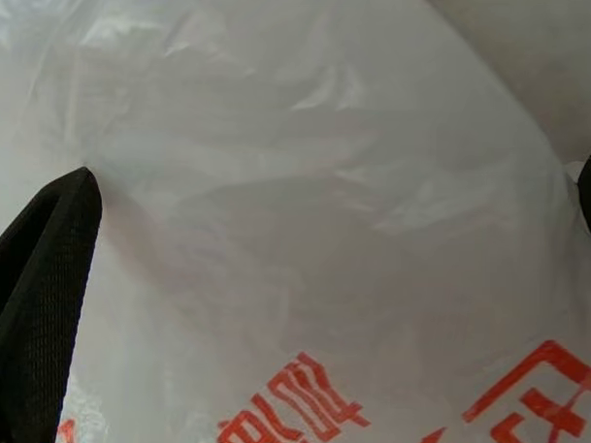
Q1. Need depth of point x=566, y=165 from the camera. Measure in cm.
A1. 13.7cm

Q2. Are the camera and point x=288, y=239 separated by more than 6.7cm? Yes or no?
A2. yes

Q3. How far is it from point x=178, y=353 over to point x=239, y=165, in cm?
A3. 5.0cm

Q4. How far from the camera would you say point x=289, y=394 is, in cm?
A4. 14.7cm

